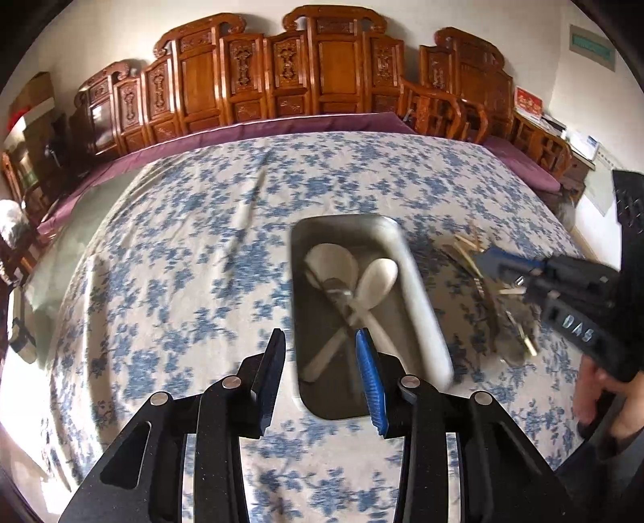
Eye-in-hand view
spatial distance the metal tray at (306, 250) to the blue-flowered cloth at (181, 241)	20cm
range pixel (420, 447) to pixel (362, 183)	42cm
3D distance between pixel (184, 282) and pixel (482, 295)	39cm
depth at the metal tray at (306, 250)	28cm
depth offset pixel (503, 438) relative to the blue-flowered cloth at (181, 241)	-29cm
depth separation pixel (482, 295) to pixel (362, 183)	15cm
